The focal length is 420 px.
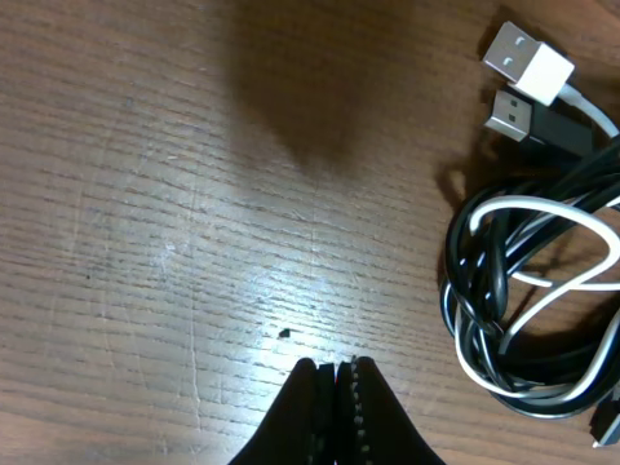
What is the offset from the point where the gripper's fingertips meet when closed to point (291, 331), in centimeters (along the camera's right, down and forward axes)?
(-1.2, 0.2, 5.7)

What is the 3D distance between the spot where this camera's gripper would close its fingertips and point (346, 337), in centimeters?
6.0

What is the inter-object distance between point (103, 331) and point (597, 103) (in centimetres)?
17.9

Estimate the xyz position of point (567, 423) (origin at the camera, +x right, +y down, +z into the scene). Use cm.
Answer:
(11.4, 8.4, 17.7)

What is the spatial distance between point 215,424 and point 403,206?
0.113m

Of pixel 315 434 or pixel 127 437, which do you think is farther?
pixel 127 437

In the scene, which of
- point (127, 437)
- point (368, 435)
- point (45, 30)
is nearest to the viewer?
point (368, 435)

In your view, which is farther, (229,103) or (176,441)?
(176,441)

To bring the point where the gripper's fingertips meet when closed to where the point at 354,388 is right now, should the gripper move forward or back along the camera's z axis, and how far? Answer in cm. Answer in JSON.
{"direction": "back", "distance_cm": 1.8}

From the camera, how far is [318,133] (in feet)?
0.414

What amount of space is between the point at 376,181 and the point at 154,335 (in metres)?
0.094

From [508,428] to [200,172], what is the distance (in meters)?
0.164

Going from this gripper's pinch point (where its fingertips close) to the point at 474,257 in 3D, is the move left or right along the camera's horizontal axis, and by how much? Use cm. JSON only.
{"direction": "right", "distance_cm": 4.4}

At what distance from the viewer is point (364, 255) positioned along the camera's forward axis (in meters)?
0.142

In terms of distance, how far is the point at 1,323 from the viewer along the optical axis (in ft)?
0.480

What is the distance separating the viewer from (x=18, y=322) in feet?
0.481

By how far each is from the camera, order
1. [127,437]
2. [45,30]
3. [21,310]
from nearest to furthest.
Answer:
[45,30], [21,310], [127,437]

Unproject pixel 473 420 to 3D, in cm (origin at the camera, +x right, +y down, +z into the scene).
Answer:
(7.0, 8.0, 17.3)

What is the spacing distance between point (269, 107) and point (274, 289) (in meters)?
0.060

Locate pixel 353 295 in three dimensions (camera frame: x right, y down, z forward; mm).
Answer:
(16, 22, 148)

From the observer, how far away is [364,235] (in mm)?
139

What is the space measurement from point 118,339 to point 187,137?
3.01 inches

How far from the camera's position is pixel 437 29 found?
0.116 m

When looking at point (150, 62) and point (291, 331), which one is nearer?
point (150, 62)

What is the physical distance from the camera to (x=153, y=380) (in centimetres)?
15.8

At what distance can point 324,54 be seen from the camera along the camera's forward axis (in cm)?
11.8

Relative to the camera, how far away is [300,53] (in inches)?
4.63
